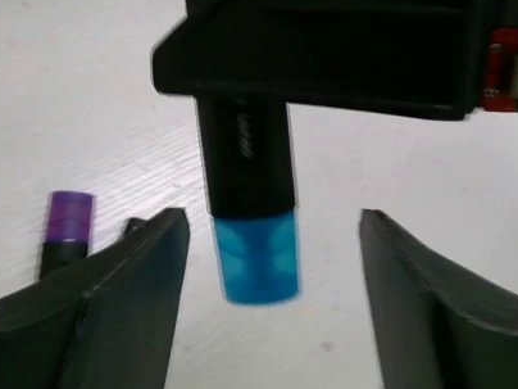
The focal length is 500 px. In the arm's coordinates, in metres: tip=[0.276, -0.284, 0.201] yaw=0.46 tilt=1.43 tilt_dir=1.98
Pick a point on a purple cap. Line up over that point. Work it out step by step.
Purple cap: at (71, 207)
Spot straight below the gripper: (272, 218)
Offset right in the picture ≈ -0.075 m
Offset up in the picture ≈ 0.069 m
Picture right, in the arm's axes = (cos(yaw), sin(yaw)) = (cos(0.46), sin(0.46)) = (0.896, 0.444)
Picture up, in the arm's axes = (-sin(yaw), cos(yaw)) = (-0.444, 0.896)
Move = offset right × picture right + offset up × picture up = -0.075 × (0.896, 0.444) + 0.069 × (-0.444, 0.896) = (-0.098, 0.029) m
Target = tip + move = (0.276, -0.284) + (-0.098, 0.029) = (0.178, -0.255) m
Length of the move = √((-0.098)² + 0.029²) = 0.102 m
Lined up before moving (within 0.02 m)? 0.102 ≥ 0.02, so no
